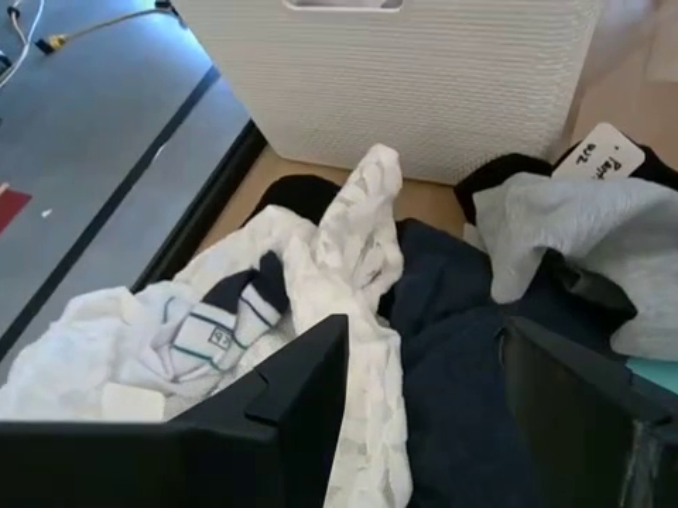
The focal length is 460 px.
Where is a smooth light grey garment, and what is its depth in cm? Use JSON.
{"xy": [637, 261], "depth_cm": 21.0}
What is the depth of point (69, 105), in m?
2.164
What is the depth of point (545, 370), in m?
0.081
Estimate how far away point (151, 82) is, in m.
2.127
